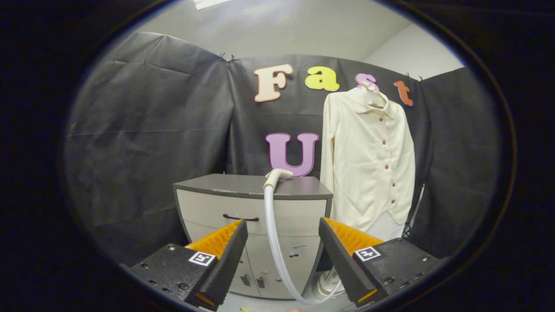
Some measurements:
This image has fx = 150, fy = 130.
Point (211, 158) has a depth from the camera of 77.7 centimeters.
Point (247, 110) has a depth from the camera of 93.2 centimeters.
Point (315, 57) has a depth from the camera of 87.9 centimeters.
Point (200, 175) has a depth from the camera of 70.5 centimeters.
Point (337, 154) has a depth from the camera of 46.3 centimeters.
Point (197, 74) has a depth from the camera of 67.2 centimeters.
